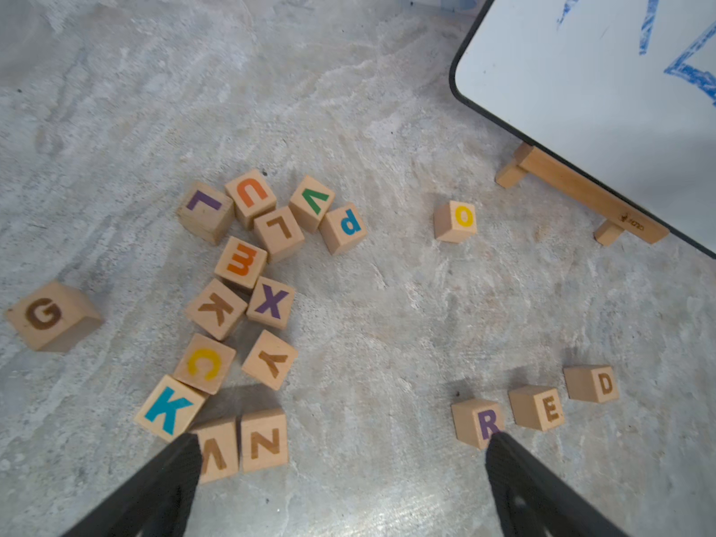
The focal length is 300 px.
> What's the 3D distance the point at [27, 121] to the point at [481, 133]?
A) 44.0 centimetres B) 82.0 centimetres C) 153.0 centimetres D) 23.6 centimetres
A
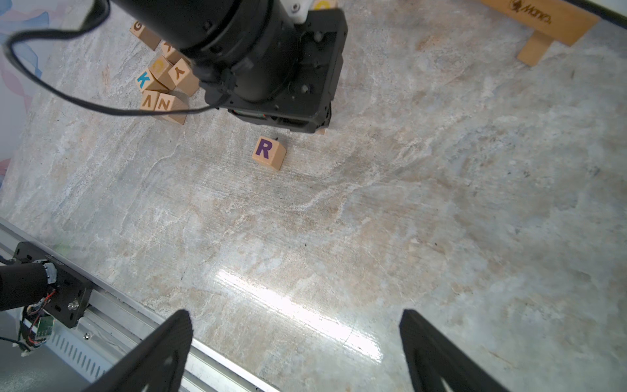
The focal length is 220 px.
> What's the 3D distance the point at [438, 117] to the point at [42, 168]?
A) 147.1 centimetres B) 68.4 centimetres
B
